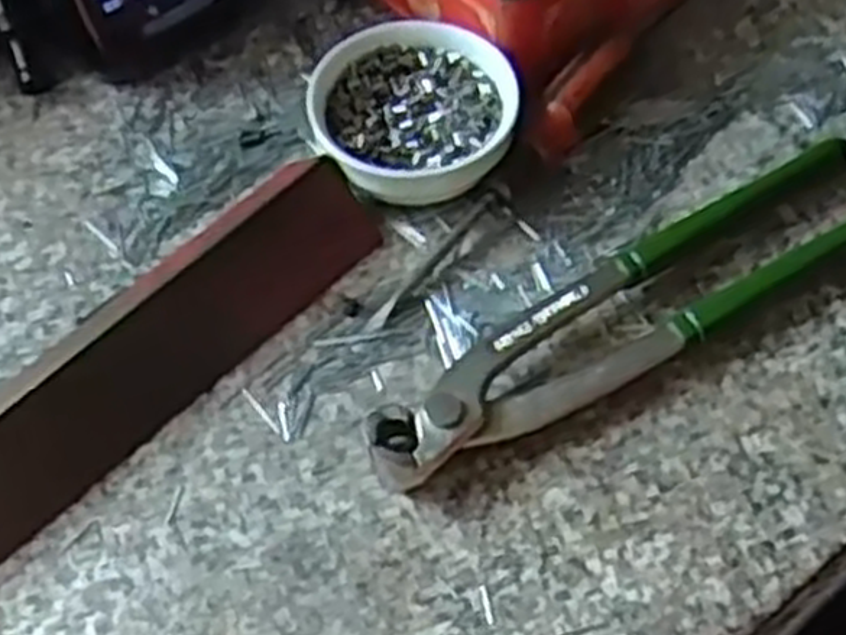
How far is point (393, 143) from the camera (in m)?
0.39
